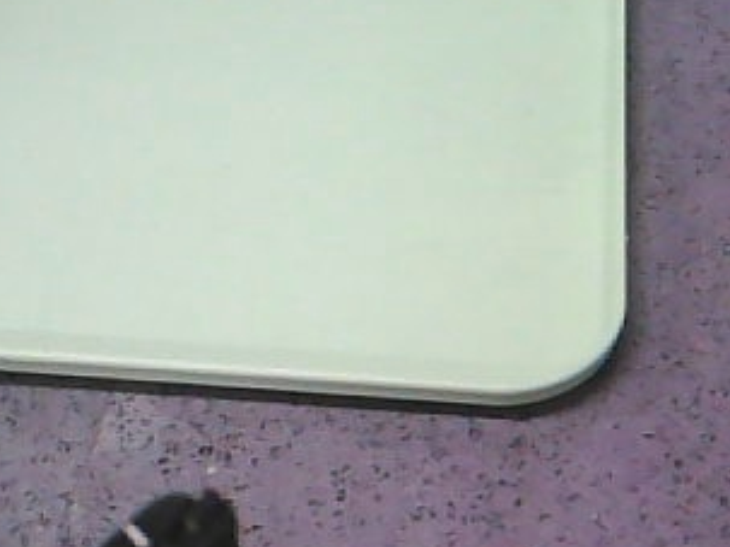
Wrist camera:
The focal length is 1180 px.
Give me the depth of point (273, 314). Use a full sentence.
The depth at point (273, 314) is 0.33m.

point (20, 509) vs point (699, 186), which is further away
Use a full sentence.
Looking at point (20, 509) and point (699, 186), the one further back is point (699, 186).

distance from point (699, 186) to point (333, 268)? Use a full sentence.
Point (699, 186) and point (333, 268) are 0.12m apart.

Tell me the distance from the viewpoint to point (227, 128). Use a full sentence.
The camera sees point (227, 128) at a depth of 0.39m.

